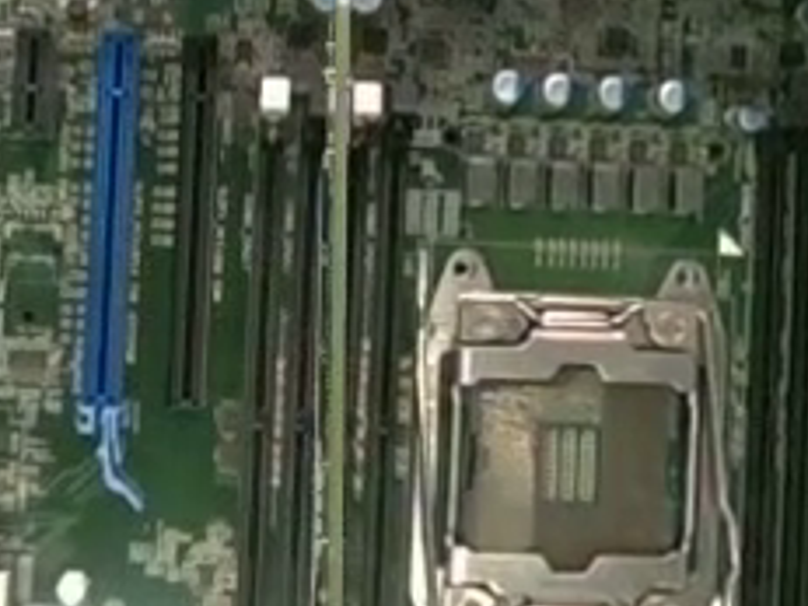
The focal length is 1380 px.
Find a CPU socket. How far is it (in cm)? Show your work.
Position in the image: (571, 499)
Edge pixels: (421, 458), (722, 458)
Size in the image = 722 - 421 = 301 px
Real size ≈ 7.5 cm
Depth = focal length × real size / size in the image = 1380 × 7.5 / 301 = 34.4 cm
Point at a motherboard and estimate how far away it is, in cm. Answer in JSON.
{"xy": [201, 285], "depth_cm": 33.4}
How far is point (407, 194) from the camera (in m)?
0.342
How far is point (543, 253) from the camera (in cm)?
34.2
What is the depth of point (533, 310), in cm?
33.9
